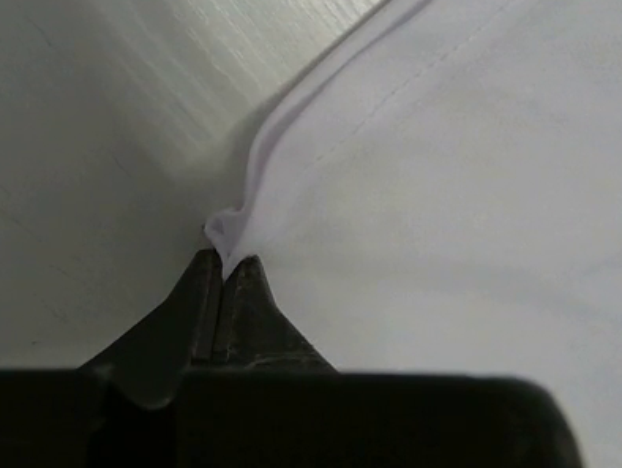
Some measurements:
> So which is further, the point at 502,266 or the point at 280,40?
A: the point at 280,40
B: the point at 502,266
B
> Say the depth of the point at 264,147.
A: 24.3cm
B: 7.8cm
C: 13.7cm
C
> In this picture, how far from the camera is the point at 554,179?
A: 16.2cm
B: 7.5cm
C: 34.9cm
A
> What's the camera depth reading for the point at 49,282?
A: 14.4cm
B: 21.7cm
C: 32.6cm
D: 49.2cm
A
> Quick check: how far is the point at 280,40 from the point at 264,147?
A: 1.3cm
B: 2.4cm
B
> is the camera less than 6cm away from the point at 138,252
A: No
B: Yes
A
